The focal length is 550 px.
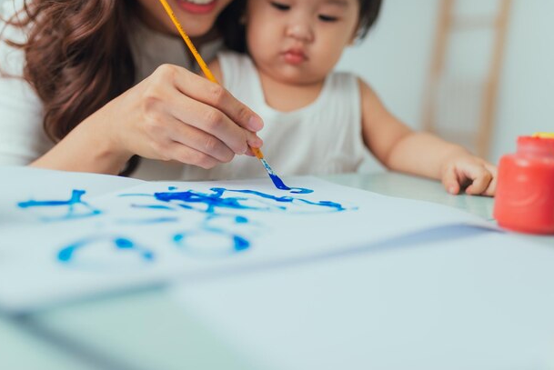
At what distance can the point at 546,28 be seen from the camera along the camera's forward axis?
93.0 inches

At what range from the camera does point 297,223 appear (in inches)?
17.3

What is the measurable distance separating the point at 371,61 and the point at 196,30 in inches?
87.9

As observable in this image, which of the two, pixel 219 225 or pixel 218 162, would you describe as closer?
pixel 219 225

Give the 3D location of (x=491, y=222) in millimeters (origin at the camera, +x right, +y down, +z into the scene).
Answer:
(200, 35, 511)

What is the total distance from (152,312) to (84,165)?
0.49m

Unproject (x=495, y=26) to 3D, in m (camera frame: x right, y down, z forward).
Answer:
(1.03, -0.75, 2.59)

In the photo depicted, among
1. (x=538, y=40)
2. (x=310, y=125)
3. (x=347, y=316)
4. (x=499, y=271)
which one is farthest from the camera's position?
(x=538, y=40)

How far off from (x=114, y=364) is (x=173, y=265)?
100mm

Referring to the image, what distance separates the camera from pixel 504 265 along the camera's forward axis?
0.38m

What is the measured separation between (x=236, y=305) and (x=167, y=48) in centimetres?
82

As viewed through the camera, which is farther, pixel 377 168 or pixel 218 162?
pixel 377 168

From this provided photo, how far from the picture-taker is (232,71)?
1009 mm

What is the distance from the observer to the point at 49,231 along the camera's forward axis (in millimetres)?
374

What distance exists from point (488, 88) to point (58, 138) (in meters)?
2.26

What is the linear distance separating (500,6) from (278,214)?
250 cm

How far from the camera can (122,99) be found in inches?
26.2

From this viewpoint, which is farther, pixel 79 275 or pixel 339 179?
pixel 339 179

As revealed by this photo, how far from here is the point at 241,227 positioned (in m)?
0.42

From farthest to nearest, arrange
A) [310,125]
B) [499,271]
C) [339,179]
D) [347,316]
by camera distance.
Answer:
[310,125]
[339,179]
[499,271]
[347,316]

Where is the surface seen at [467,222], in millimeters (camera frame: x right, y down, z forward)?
(159, 31, 459)

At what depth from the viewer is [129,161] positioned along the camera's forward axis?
34.9 inches

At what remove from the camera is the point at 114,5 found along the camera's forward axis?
82 centimetres
